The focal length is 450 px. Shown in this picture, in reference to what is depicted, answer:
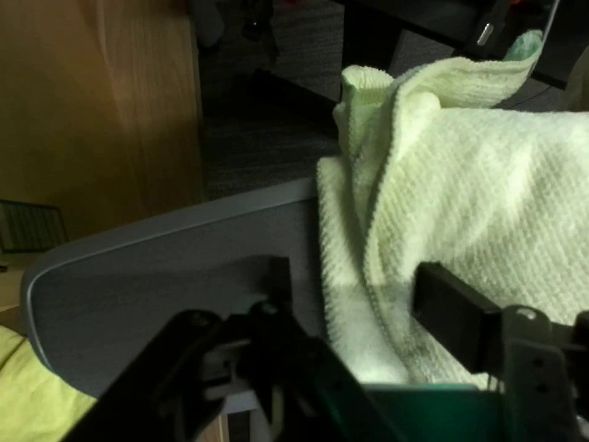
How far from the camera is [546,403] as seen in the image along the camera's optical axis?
8.4cm

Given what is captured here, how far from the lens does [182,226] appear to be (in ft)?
0.583

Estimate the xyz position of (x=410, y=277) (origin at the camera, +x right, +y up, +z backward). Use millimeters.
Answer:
(38, -19, -150)

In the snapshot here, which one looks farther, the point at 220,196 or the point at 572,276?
the point at 220,196

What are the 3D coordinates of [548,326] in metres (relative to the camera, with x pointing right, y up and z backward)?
(0.064, -0.027, -0.117)

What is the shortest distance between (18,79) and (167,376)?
1.165 ft

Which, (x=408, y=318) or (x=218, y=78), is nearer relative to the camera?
(x=408, y=318)

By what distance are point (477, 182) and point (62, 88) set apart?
407mm

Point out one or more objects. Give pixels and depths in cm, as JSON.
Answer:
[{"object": "grey chair", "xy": [123, 301], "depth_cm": 18.4}, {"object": "yellow towel", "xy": [522, 215], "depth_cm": 14.7}]

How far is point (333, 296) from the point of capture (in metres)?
0.154

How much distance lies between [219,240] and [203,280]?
1.8 cm

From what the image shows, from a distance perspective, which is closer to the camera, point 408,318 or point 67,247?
point 408,318

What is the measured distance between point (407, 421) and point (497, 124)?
11.3 centimetres

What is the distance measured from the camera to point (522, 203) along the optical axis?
14.8cm

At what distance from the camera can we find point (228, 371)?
4.53 inches

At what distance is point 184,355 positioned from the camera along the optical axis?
102mm

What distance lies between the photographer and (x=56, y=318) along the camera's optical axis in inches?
7.35

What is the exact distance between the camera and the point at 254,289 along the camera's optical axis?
181 mm
